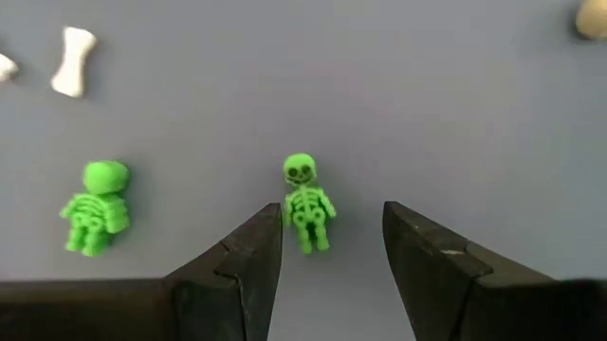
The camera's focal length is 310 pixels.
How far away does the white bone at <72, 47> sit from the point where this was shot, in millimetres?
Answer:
That's 113 mm.
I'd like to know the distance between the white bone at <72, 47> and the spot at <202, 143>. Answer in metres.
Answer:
Close to 0.060 m.
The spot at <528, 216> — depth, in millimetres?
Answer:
113 mm from the camera.
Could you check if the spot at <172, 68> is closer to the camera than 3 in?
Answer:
No
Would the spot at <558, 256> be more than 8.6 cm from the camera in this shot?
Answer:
Yes
